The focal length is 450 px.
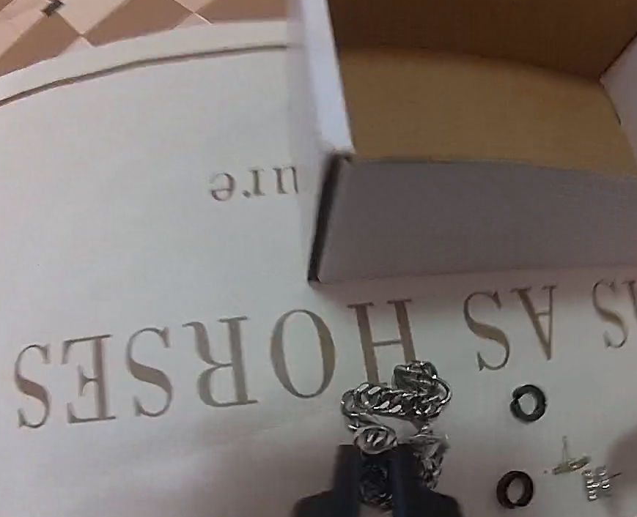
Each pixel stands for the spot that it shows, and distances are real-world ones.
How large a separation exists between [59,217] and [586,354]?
0.685 feet

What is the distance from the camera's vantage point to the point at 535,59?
0.199 metres

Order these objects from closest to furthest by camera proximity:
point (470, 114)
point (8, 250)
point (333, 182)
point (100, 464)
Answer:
point (333, 182) → point (100, 464) → point (8, 250) → point (470, 114)

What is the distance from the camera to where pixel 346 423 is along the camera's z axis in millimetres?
132

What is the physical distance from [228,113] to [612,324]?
0.178 meters

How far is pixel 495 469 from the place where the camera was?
129 mm

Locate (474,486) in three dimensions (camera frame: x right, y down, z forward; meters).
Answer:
(0.050, 0.074, 0.126)

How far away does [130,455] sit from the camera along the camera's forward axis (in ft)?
0.404

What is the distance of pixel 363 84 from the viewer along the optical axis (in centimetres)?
18.3

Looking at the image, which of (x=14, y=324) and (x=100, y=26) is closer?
(x=14, y=324)

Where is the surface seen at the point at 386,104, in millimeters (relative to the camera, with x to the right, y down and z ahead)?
(27, -65, 180)

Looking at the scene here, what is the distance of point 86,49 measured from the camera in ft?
0.618

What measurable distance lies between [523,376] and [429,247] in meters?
0.061

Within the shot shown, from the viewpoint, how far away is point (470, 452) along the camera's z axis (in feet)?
0.429

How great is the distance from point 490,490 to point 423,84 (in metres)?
0.166

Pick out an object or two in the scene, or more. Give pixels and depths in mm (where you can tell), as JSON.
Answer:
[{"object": "white printed tablecloth", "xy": [112, 253], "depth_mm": 148}, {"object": "chunky silver link chain", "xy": [394, 410]}, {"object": "small silver clip", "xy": [596, 481], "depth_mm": 128}]

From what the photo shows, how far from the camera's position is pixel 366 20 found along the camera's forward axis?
0.178 meters

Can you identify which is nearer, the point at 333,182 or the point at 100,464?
the point at 333,182
